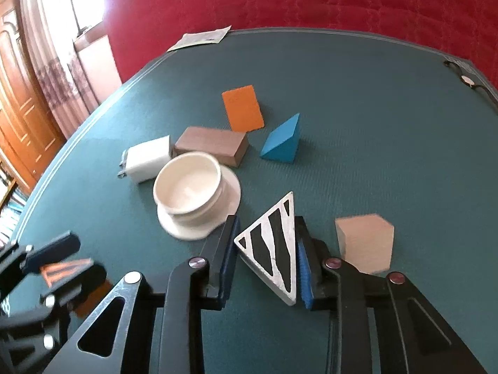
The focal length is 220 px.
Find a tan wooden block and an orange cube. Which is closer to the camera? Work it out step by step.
Tan wooden block: at (228, 146), depth ≈ 16.5 cm
Orange cube: at (240, 102), depth ≈ 19.2 cm
Compare the depths: 16.5 < 19.2
Answer: tan wooden block
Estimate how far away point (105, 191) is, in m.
0.169
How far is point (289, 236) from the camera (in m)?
0.096
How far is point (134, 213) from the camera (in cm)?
14.9
